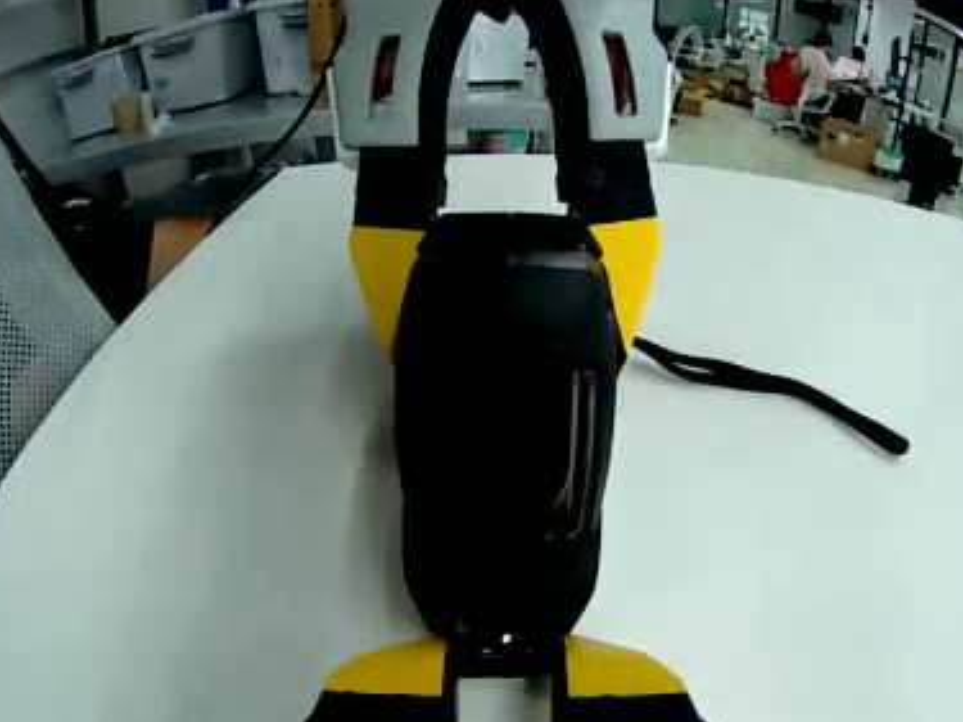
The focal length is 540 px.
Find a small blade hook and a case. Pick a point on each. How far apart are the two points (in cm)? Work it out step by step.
Small blade hook: at (502, 651), depth ~ 10.2 cm
Case: at (504, 414), depth ~ 9.5 cm
Difference in the image plane ~ 4.9 cm
Depth difference = 10.2 - 9.5 = 0.7 cm
Total distance = sqrt(difference in the image plane**2 + depth difference**2) = sqrt(4.9**2 + 0.7**2) = 4.9 cm
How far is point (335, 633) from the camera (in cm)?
12.4
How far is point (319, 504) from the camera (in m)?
0.158
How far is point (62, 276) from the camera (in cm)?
21.3
